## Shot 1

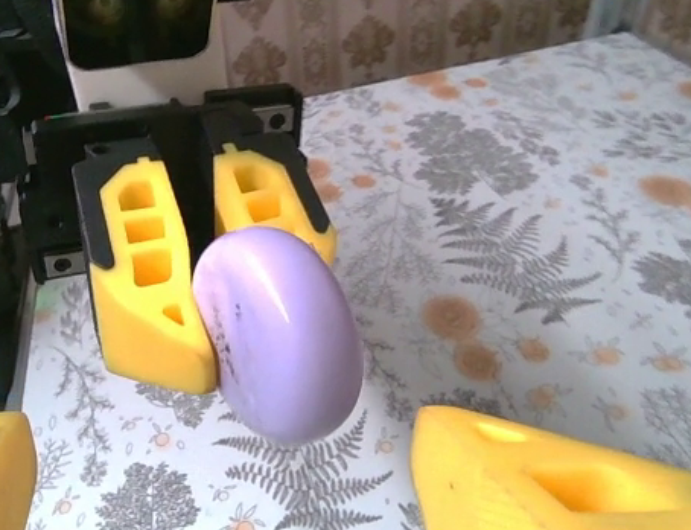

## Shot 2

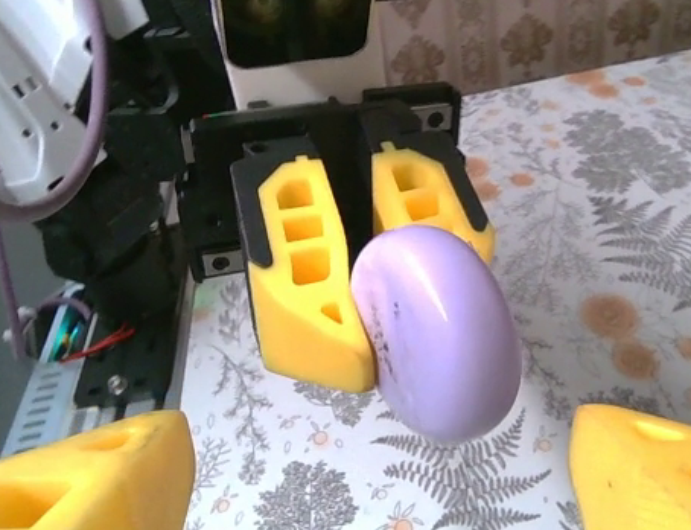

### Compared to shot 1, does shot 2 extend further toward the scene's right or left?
Left

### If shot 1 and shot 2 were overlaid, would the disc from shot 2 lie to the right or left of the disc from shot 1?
Right

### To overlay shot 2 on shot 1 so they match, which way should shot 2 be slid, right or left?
Left

